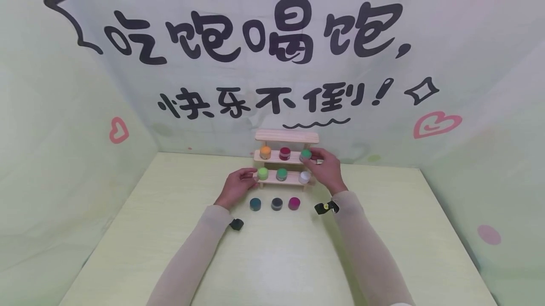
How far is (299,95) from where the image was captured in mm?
521

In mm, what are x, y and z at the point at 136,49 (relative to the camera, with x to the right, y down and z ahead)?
(-302, -252, 436)

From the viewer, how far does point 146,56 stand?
44.7 centimetres

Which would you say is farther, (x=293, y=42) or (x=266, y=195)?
(x=266, y=195)

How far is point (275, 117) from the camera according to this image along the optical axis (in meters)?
0.594

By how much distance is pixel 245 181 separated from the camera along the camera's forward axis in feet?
1.923

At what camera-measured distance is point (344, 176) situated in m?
0.736

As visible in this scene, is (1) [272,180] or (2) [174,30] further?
(1) [272,180]

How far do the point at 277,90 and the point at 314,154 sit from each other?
9.13 inches

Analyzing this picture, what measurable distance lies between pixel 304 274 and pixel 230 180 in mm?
325

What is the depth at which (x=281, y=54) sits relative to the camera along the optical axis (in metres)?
0.433

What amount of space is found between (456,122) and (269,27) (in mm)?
562

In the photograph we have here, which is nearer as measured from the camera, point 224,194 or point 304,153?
point 224,194

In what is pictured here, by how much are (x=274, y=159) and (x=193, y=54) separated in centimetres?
36.5

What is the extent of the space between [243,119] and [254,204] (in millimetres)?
285

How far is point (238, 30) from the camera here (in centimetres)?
39.8

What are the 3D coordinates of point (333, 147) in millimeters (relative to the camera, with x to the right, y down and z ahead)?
(206, -18, 674)

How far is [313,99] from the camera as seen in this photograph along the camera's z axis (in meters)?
0.523

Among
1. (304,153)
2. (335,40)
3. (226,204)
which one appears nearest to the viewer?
(335,40)

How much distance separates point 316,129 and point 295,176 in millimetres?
179

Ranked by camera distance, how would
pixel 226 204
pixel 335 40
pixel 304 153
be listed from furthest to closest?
pixel 304 153 → pixel 226 204 → pixel 335 40

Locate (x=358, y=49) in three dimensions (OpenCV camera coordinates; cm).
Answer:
(17.5, -23.5, 40.7)

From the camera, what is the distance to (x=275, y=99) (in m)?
0.538
